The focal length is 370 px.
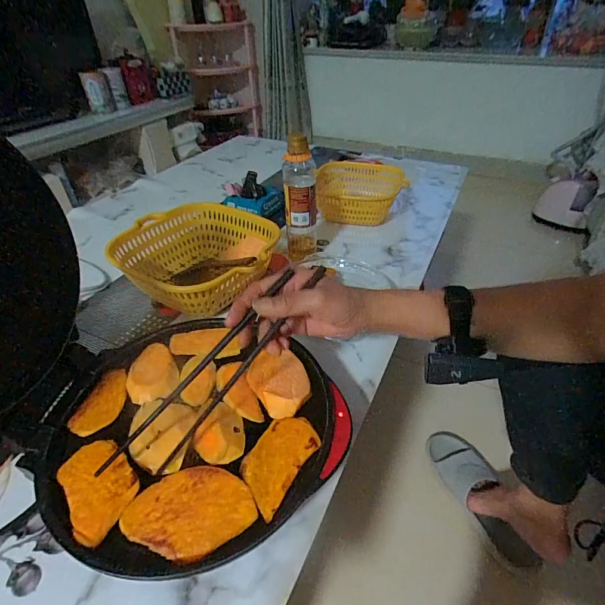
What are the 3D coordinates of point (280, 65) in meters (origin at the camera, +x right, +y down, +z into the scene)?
(-0.143, -1.523, 2.376)

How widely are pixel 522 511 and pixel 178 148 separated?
2505mm

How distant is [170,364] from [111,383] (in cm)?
6.4

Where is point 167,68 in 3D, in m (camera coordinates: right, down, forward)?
(-0.870, -1.514, 2.407)

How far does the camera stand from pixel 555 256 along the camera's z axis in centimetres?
184.5

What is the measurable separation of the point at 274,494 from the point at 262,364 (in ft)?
0.469

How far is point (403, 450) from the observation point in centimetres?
85.8

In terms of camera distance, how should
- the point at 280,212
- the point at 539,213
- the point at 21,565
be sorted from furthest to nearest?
the point at 539,213
the point at 280,212
the point at 21,565

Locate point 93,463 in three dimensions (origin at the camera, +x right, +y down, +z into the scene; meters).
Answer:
(-0.195, 0.150, 0.353)

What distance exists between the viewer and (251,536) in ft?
0.999

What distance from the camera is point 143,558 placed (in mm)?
291

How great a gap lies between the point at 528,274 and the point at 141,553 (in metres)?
2.068

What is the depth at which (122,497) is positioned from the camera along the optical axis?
322 millimetres

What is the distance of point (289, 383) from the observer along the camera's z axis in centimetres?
41.1

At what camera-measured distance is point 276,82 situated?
253.5 centimetres

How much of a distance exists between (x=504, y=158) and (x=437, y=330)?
2446 millimetres

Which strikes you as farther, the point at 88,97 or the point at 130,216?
the point at 88,97

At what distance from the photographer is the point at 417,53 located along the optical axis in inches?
92.42

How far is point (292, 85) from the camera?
2.542 metres

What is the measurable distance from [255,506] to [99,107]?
2262 mm

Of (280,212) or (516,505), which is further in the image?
(280,212)

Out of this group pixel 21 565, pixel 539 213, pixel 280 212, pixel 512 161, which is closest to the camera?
pixel 21 565

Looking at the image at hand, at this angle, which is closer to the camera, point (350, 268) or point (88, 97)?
point (350, 268)
